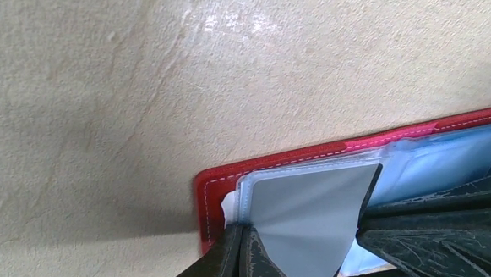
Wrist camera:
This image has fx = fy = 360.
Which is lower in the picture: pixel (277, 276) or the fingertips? In the picture, pixel (277, 276) appears lower than the fingertips.
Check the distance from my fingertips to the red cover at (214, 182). Close to 3.2 centimetres.
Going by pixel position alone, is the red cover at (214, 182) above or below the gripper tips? In the photo, the red cover at (214, 182) is above the gripper tips.
